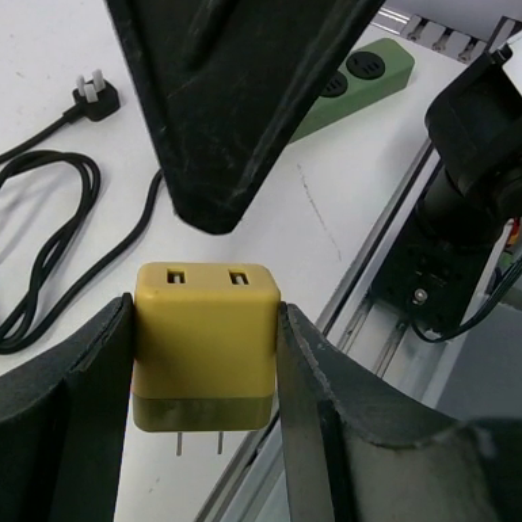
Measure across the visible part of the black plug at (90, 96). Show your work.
Actual size ≈ 4.1 cm
Endpoints: (74, 97), (118, 95)
Size in the image = sqrt((118 - 74)^2 + (97 - 95)^2) = 44 px
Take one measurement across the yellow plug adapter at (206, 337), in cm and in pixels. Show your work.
Actual size ≈ 4.8 cm
Endpoints: (205, 430), (207, 264)
Size in the image = sqrt((207 - 205)^2 + (430 - 264)^2) = 166 px
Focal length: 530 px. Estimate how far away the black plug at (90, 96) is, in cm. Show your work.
Distance = focal length * actual size / size in the image = 530 * 4.1 / 44 = 49.4 cm
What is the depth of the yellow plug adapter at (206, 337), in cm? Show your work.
Distance = focal length * actual size / size in the image = 530 * 4.8 / 166 = 15.3 cm
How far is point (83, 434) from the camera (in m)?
0.09
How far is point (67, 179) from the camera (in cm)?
46.1
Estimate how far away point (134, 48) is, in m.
0.10
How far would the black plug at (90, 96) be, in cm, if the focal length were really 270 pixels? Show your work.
Distance = focal length * actual size / size in the image = 270 * 4.1 / 44 = 25.2 cm
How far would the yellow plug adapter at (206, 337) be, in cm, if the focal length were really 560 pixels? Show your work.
Distance = focal length * actual size / size in the image = 560 * 4.8 / 166 = 16.2 cm
